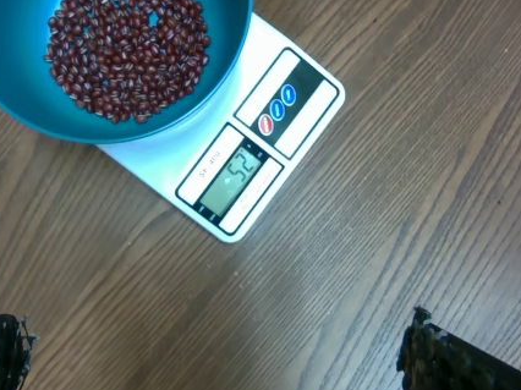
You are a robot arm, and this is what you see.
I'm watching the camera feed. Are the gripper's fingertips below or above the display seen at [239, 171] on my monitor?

below

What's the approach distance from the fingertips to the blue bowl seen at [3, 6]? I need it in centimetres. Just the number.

20.9

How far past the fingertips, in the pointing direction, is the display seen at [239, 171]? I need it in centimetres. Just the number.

20.7

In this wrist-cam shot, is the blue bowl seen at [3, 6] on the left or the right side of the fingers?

left

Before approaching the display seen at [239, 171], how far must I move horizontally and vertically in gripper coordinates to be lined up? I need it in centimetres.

right 1.6, down 4.2

